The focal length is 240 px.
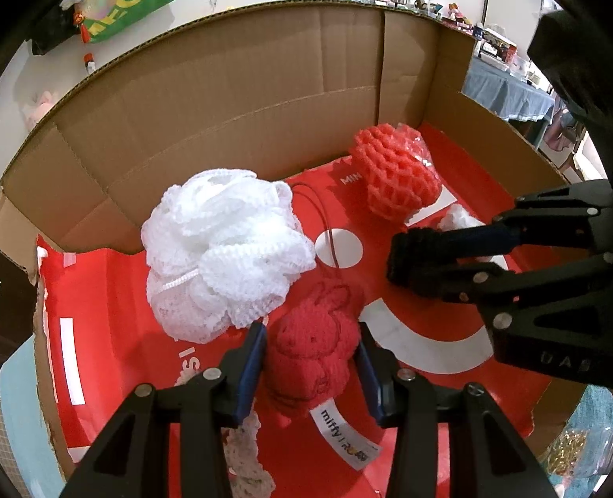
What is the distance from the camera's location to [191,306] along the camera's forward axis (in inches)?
4.02

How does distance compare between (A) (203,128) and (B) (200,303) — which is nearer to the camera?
(B) (200,303)

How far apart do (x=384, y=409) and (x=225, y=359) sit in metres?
0.06

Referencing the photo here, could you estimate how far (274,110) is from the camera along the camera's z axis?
140 millimetres

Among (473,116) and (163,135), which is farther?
(473,116)

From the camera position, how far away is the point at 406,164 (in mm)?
138

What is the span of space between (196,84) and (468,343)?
0.22 metres

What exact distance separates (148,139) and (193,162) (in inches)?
1.45

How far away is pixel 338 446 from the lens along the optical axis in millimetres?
94

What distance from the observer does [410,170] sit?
0.14m

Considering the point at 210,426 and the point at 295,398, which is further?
the point at 295,398

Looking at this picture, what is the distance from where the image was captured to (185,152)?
0.13 meters

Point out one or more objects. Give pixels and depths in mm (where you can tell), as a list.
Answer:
- white mesh puff (221, 254)
- red knitted toy (311, 349): 91 mm
- red foam net (394, 175)
- cardboard box (236, 84): 113 mm

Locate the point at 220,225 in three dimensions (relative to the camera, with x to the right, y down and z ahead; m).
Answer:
(-0.036, -0.010, 0.097)

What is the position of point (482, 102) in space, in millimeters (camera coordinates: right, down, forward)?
(527, -459, 486)

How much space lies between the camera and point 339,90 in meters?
0.14

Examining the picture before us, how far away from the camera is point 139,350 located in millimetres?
122

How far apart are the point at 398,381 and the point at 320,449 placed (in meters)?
0.07
